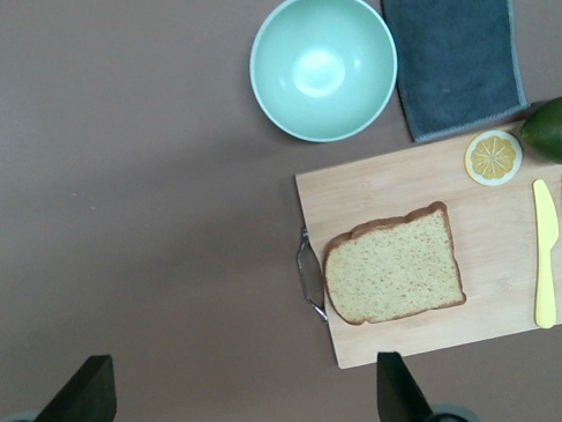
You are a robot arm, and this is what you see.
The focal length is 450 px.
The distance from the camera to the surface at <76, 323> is 21 inches.
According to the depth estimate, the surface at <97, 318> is 21 inches from the camera.
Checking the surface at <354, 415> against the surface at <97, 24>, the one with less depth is the surface at <97, 24>.
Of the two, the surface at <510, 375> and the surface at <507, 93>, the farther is the surface at <510, 375>.
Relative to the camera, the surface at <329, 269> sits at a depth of 19 inches.
